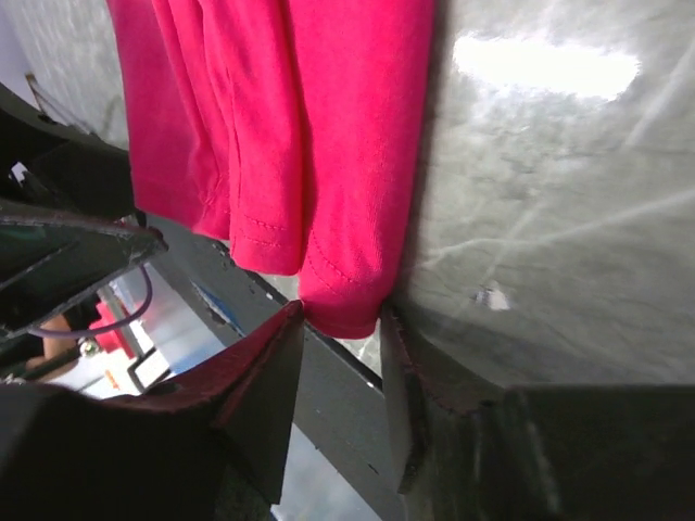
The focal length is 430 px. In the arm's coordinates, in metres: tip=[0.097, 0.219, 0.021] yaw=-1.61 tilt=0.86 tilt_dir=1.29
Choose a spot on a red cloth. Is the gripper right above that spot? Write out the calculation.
Red cloth: at (276, 109)
Going straight down, the gripper lands at: (340, 311)
Gap right in the image ≈ -0.028 m
Gap up in the image ≈ 0.064 m
Image right, in the arm's axes = (cos(yaw), sin(yaw)) = (cos(-1.61), sin(-1.61)) = (-0.039, -0.999)
Image up, in the arm's axes = (-sin(yaw), cos(yaw)) = (0.999, -0.039)
Move = gap right · image right + gap up · image up = -0.028 · (-0.039, -0.999) + 0.064 · (0.999, -0.039) = (0.065, 0.025) m
Target = tip + move = (0.097, 0.219) + (0.065, 0.025) = (0.162, 0.244) m
Distance to move = √(0.065² + 0.025²) = 0.070 m
Lined up (within 0.02 m)? 0.070 ≥ 0.02, so no
